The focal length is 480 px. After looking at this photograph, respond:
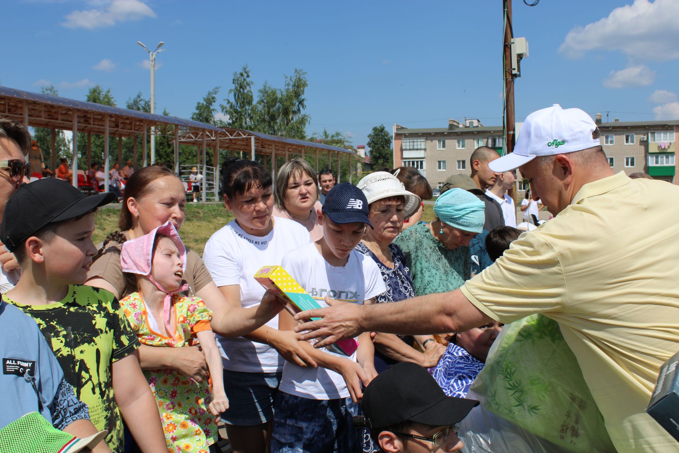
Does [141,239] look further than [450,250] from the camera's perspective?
No

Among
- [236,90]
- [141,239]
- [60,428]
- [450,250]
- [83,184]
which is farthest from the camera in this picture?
[236,90]

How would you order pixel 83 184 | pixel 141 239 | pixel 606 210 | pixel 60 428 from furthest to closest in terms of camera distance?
pixel 83 184, pixel 141 239, pixel 606 210, pixel 60 428

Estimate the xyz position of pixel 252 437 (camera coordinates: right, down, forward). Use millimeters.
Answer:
(-548, 1330, 3051)

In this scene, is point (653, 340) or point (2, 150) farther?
point (2, 150)

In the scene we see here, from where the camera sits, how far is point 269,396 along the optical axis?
3.05 metres

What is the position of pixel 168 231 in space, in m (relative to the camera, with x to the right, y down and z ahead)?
(-0.92, 0.03, 2.61)

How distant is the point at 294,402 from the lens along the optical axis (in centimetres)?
259

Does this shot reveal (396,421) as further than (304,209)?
No

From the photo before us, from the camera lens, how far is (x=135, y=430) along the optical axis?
2.07m

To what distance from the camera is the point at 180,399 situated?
2506 millimetres

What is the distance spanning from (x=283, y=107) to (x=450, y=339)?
44.6 metres

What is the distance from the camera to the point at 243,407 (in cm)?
299

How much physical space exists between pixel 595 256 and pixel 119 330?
187cm

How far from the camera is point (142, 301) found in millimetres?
2473

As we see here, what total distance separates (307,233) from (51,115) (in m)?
18.4

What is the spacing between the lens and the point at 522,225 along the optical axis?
22.9ft

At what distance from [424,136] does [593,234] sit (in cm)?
7930

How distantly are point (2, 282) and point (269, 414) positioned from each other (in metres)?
1.65

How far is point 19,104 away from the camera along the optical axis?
15680mm

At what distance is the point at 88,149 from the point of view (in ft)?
74.8

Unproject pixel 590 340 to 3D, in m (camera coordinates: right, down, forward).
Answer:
(0.96, 0.44, 1.85)

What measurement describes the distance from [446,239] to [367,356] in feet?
4.34
